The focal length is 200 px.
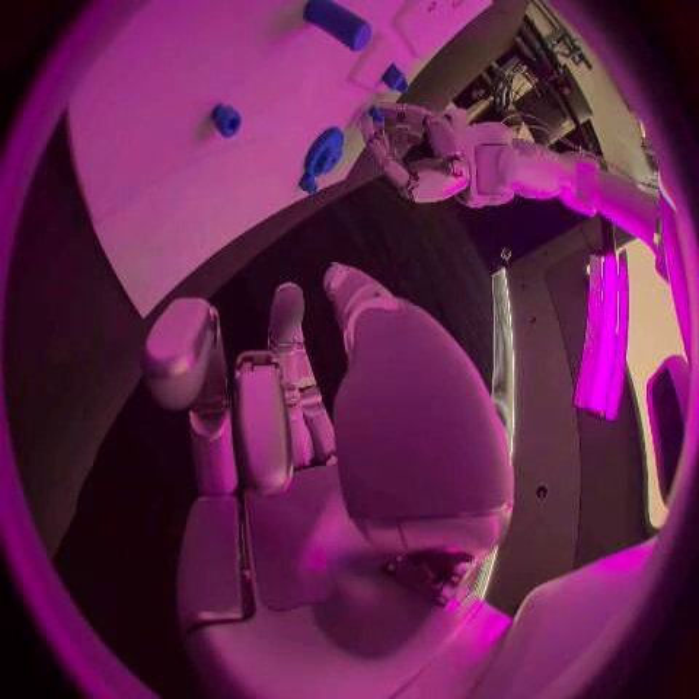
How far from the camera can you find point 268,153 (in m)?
0.142

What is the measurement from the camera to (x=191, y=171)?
3.45 inches

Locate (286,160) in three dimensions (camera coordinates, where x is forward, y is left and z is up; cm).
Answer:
(17.2, 6.4, 16.5)

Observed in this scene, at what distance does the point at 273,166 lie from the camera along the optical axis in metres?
0.162

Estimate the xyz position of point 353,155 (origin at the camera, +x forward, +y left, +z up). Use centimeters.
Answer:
(29.1, -1.4, 28.2)

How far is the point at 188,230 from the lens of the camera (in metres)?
0.125

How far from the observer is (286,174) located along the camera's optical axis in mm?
192

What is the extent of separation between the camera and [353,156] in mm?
296

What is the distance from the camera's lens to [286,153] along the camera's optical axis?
6.38 inches

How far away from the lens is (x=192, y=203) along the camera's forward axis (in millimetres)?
109

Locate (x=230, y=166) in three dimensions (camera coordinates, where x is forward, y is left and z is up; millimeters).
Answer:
(117, 93, 119)

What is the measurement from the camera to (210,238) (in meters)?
0.160

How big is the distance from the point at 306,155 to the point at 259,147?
0.276 feet
